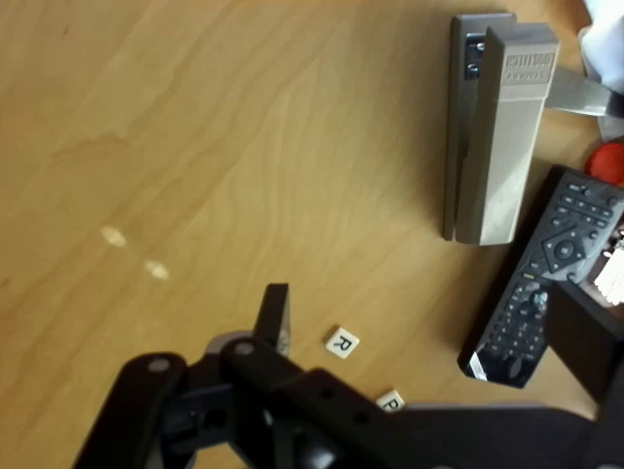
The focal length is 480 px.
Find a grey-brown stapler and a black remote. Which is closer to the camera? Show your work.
Grey-brown stapler: at (507, 137), depth ≈ 28.6 cm
Black remote: at (530, 295), depth ≈ 33.3 cm
Comparison: 28.6 < 33.3
Answer: grey-brown stapler
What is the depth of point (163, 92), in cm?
27.7
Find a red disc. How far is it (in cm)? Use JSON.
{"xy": [610, 162], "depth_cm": 32.9}
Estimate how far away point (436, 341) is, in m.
0.372
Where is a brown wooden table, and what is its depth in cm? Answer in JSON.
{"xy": [203, 164], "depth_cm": 29.7}
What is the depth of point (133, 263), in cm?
31.4
